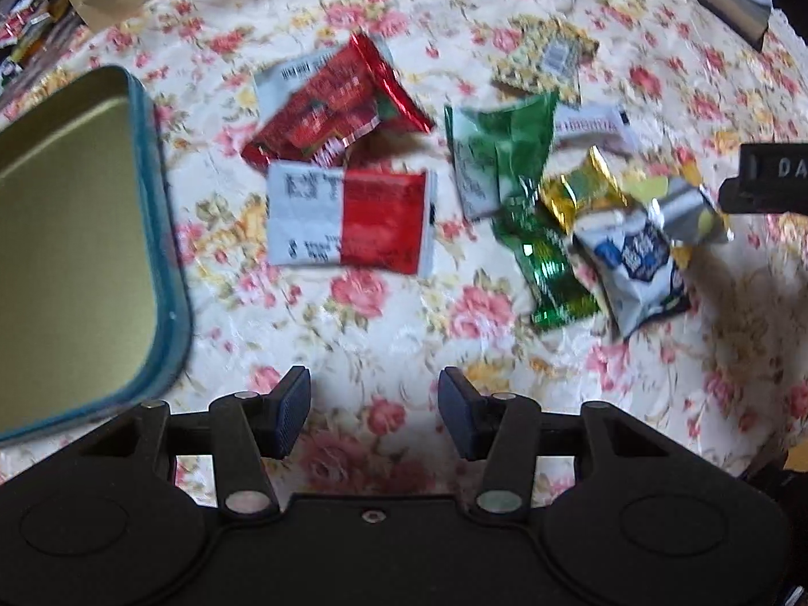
Q: distance camera the empty gold tin tray near (28, 258)
1. 104 mm 2. 201 mm 3. 391 mm 4. 54 mm
A: 2.
Q: distance camera the floral tablecloth near (371, 304)
1. 395 mm 2. 184 mm 3. 40 mm 4. 86 mm
A: 2.
Q: distance camera the green packet near (503, 148)
1. 257 mm 2. 395 mm 3. 167 mm
A: 3.
Q: distance camera the blue-and-white packet near (635, 258)
1. 332 mm 2. 161 mm
A: 2.
Q: distance camera the red foil packet near (340, 111)
1. 117 mm 2. 179 mm
A: 2.
Q: distance camera the yellow patterned packet near (543, 57)
1. 317 mm 2. 508 mm 3. 124 mm 4. 198 mm
A: 4.
